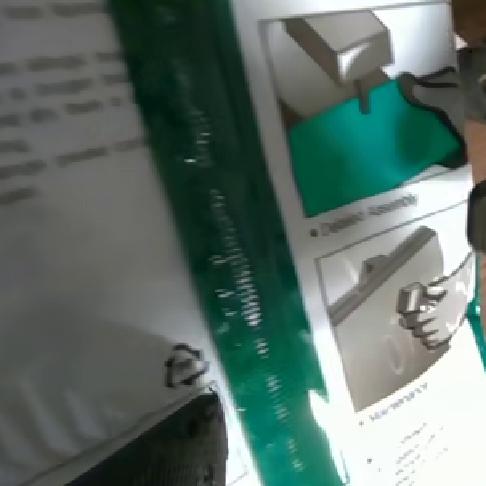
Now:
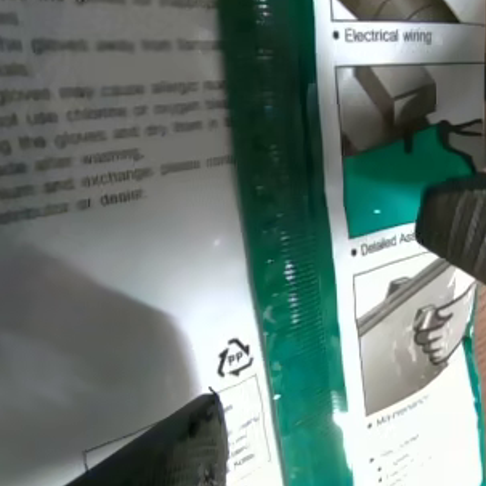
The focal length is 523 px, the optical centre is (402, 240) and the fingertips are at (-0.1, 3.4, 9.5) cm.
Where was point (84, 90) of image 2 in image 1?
out of view
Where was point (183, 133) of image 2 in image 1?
[79, 116]
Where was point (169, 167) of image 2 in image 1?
[66, 157]
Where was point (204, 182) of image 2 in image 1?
[115, 170]
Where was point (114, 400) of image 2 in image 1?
[41, 424]
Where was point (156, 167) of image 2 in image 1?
[49, 159]
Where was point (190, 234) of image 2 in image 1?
[106, 232]
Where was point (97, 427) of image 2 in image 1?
[22, 461]
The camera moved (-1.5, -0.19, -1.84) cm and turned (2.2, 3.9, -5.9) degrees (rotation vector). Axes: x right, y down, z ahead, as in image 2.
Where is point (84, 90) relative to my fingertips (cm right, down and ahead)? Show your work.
Match in image 1: out of view, so can't triangulate
Depth ≈ 8.8 cm
Right of the camera = (x - centre x) · depth / focal length = (84 - 402) · 8.8 / 523 = -5.4 cm
Down from the camera = (y - centre y) · depth / focal length = (90 - 240) · 8.8 / 523 = -2.5 cm
Offset = (right, down, depth) - fingertips = (-5.4, -2.5, 8.8) - (-0.1, 3.4, 9.5) = (-5.3, -5.9, -0.7) cm
Between the fingers? no
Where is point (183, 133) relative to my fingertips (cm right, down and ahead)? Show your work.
Match in image 1: (79, 116)
Lens distortion: small
Corrected for the turn = (79, 116) rotated by (-2.2, -3.9, 5.9) degrees = (45, 96)
Shift in x = 45 - 183 = -138 px
Pixels from centre = 45 - 402 = -357 px
Depth = (focal length · move right - pixels from centre · move ahead) / shift = (523 · (-1.5) - (-357) · (-1.84)) / (-138) = (-784.5 - 656.88) / (-138) = -1441.38 / (-138) = 10.4 cm
Right of the camera = (x - centre x) · depth / focal length = (183 - 402) · 10.4 / 523 = -4.4 cm
Down from the camera = (y - centre y) · depth / focal length = (133 - 240) · 10.4 / 523 = -2.1 cm
Offset = (right, down, depth) - fingertips = (-4.4, -2.1, 10.4) - (-0.1, 3.4, 9.5) = (-4.3, -5.5, 0.9) cm
Between the fingers? no
